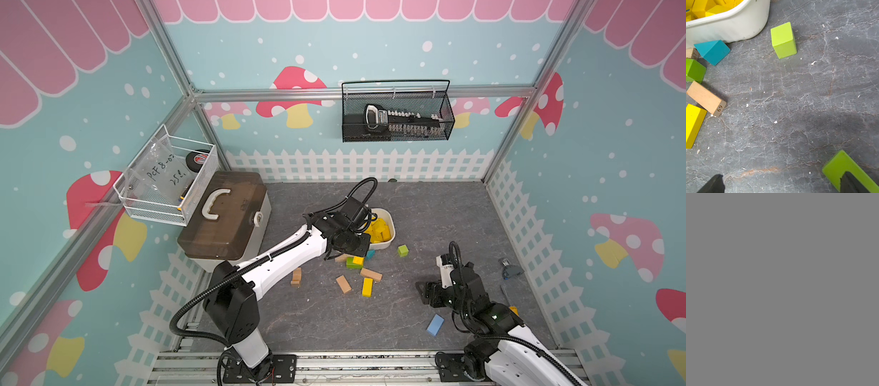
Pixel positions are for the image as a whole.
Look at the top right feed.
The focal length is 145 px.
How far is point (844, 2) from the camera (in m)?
0.222
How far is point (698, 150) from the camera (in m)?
0.225
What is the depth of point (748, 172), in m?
0.193
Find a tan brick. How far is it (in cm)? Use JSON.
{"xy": [707, 99], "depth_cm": 23.0}
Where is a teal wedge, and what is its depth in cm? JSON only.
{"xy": [712, 50], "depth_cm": 24.2}
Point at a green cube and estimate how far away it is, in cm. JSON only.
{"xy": [783, 40], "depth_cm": 19.8}
